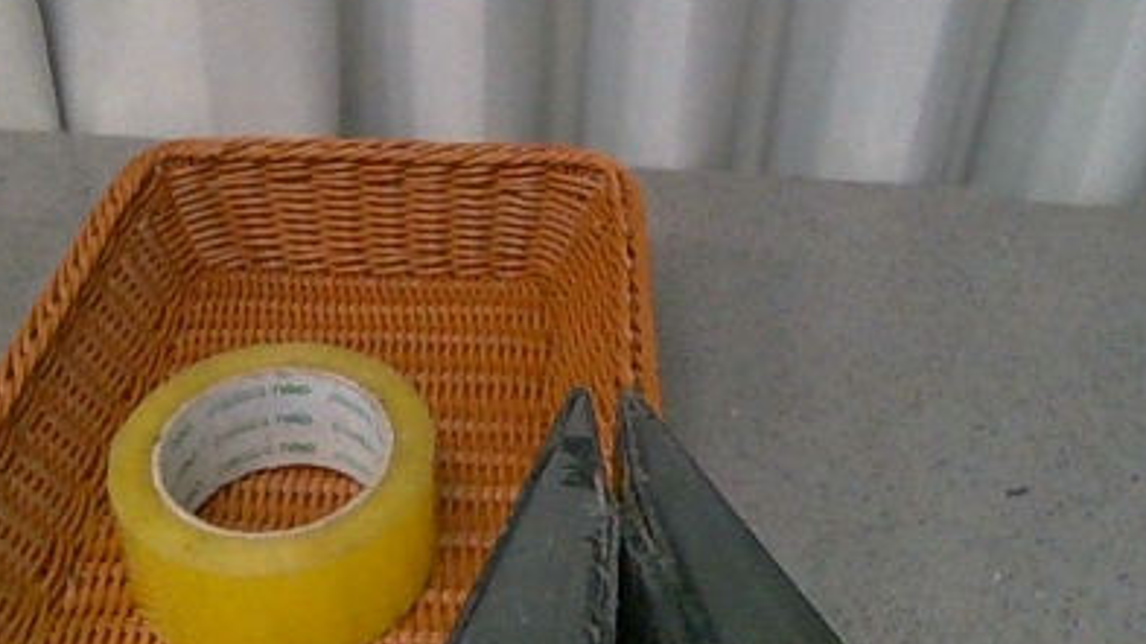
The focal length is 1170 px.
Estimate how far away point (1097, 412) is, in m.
0.51
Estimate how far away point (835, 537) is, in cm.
44.7
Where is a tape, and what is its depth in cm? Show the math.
Pixel: (246, 601)
Opposite edges: (115, 508), (433, 508)
Size in pixels = 433 - 115 = 318 px
Actual size: about 10.3 cm
Depth = focal length * actual size / size in pixels = 1170 * 10.3 / 318 = 37.9 cm
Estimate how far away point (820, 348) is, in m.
0.55
